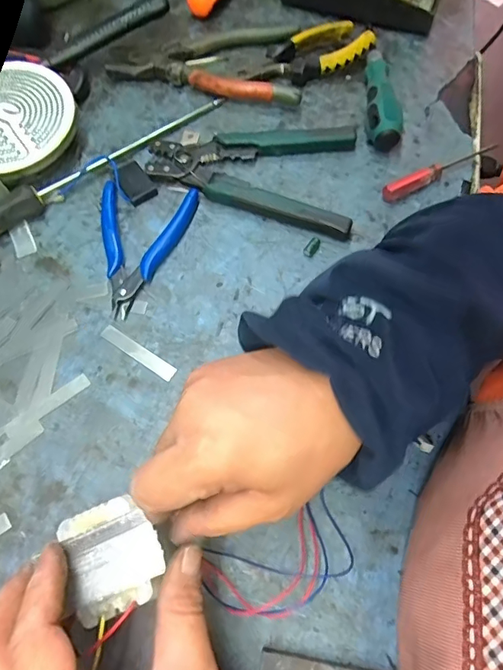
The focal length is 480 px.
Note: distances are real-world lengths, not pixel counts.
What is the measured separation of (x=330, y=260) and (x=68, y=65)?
0.320 m

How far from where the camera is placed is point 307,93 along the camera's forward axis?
1.519 ft

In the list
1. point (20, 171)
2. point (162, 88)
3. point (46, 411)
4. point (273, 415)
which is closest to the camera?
point (273, 415)

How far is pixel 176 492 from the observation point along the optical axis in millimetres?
225

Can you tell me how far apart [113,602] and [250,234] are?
280 millimetres

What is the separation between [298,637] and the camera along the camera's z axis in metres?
0.291

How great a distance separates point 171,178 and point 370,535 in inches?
12.63

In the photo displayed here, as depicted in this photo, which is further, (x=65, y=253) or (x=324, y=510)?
(x=65, y=253)

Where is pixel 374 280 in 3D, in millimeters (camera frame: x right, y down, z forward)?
(67, -30, 261)

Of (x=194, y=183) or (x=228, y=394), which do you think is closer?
(x=228, y=394)

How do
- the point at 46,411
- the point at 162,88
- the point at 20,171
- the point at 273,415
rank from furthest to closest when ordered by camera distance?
the point at 162,88 > the point at 20,171 > the point at 46,411 > the point at 273,415

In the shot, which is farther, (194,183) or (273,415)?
(194,183)

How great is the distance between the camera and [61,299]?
1.245ft

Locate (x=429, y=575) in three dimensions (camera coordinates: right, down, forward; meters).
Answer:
(0.089, 0.120, 0.238)

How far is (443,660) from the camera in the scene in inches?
8.65

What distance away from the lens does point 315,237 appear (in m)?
0.399

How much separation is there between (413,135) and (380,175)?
0.058m

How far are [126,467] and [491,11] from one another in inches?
105.06

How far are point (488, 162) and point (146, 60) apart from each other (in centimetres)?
35.3

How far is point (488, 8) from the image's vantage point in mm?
2122

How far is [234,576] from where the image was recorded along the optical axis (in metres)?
0.304

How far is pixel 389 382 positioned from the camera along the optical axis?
231 millimetres

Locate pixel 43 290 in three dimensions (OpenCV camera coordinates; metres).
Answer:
(-0.167, -0.036, 0.382)
